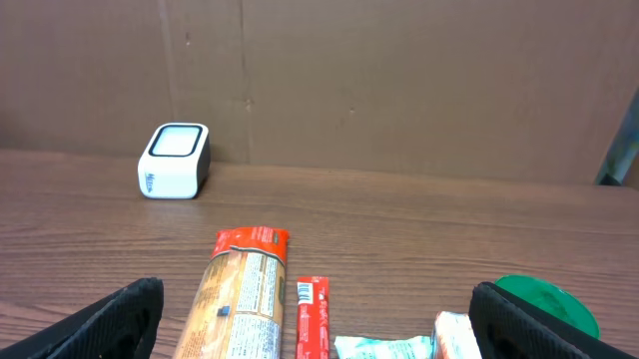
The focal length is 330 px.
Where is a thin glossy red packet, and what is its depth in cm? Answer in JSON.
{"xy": [314, 319], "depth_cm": 29.8}
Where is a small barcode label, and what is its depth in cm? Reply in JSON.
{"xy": [305, 287], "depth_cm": 33.8}
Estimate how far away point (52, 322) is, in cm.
29.7
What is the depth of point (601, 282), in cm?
36.7
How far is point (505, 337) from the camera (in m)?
0.078
